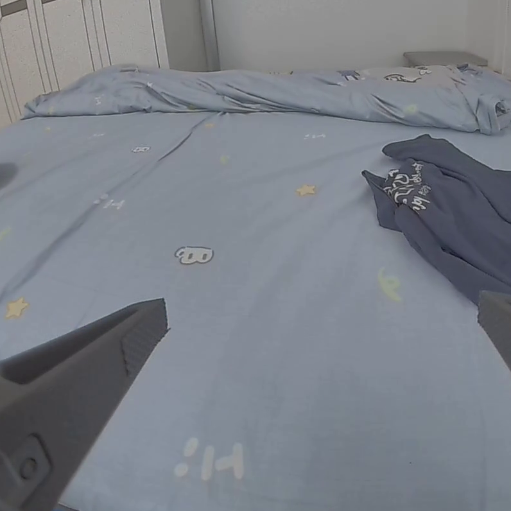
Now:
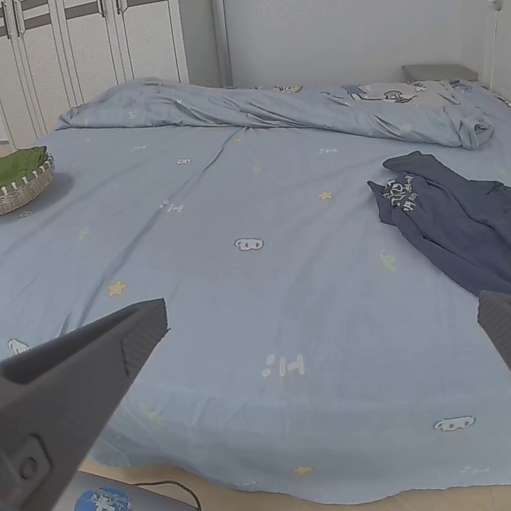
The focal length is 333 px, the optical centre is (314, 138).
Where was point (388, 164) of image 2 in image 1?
[388, 150]
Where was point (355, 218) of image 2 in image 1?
[345, 220]
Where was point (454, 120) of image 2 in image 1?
[470, 98]
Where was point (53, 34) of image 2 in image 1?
[29, 21]
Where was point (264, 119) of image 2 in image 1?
[243, 103]
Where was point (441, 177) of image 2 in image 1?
[459, 165]
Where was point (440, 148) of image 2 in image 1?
[453, 133]
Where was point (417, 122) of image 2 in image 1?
[424, 102]
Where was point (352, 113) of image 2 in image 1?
[345, 94]
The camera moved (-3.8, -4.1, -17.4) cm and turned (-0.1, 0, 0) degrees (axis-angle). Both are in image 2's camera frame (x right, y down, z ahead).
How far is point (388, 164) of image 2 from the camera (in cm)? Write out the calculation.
Same point in image 1: (388, 150)
Lens distortion: small
Without the rotation = (388, 150) rotated by (0.1, 0, 0) degrees = (388, 149)
Disparity in y = 149 - 164 = -15 px
Pixels from centre = 149 - 138 = 11 px
Depth = (focal length * move down - pixels from centre * move ahead) / disparity = (333 * (-4.1) - 11 * (-17.4)) / (-15) = (-1365.3 - (-191.4)) / (-15) = -1173.9 / (-15) = 78.3 cm
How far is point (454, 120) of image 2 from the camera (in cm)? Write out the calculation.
Same point in image 1: (470, 98)
Lens distortion: too large to triangulate
Estimated depth ≈ 89.2 cm
